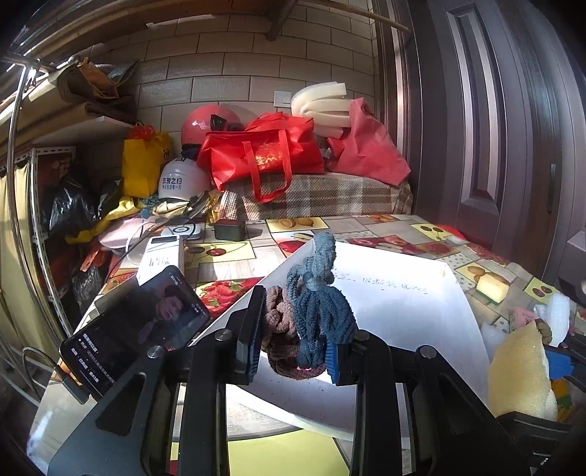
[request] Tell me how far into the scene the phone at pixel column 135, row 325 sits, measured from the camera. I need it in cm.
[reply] About 15.1 centimetres.
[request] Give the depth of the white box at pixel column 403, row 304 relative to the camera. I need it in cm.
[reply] About 27.9 centimetres.
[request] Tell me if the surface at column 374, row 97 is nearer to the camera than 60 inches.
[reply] Yes.
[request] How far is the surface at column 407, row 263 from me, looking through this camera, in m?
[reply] About 0.335 metres.
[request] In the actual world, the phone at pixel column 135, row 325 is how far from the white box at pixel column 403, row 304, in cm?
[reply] About 32.0 centimetres.
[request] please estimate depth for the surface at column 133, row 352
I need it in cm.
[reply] About 13.6 centimetres.
